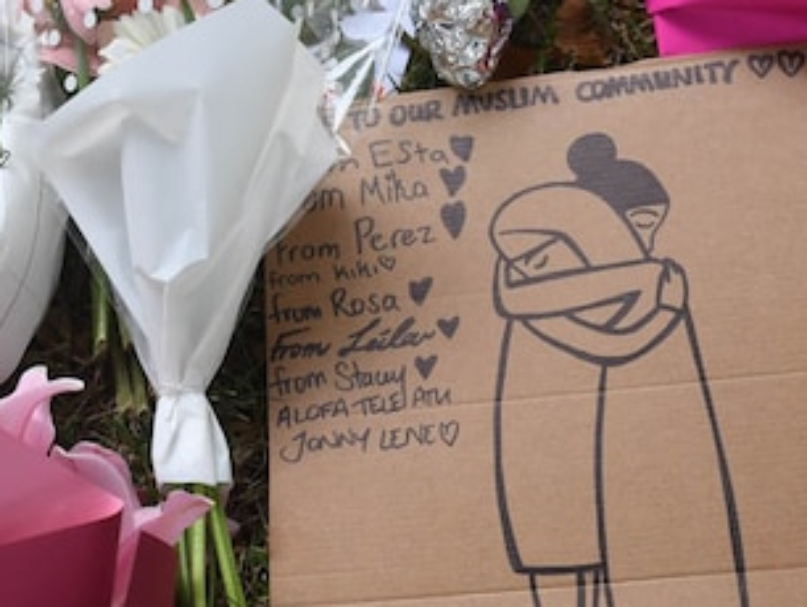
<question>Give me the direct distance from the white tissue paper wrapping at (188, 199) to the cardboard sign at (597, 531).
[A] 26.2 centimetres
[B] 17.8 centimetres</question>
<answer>[A]</answer>
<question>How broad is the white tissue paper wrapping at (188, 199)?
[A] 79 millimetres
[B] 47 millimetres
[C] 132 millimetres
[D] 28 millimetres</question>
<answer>[C]</answer>
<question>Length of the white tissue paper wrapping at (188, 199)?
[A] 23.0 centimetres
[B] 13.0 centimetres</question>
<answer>[A]</answer>
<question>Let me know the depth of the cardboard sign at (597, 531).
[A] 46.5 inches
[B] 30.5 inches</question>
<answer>[A]</answer>
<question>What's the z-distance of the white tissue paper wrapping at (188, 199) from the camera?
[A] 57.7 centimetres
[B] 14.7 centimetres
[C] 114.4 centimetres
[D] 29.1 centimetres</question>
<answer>[C]</answer>
